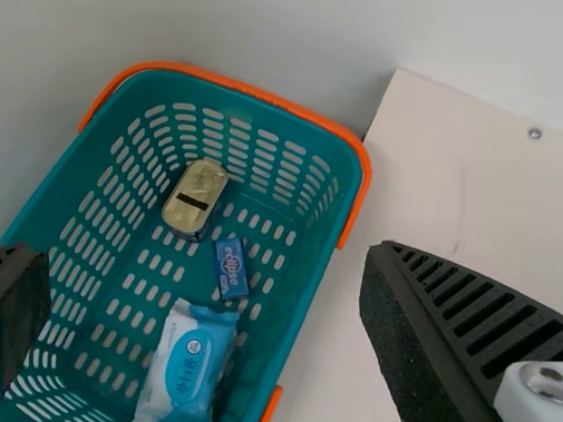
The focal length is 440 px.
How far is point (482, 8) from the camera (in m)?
0.414
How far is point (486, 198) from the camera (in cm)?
45.5
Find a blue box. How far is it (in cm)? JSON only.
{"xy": [230, 268], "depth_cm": 54.3}
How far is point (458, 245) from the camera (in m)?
0.435
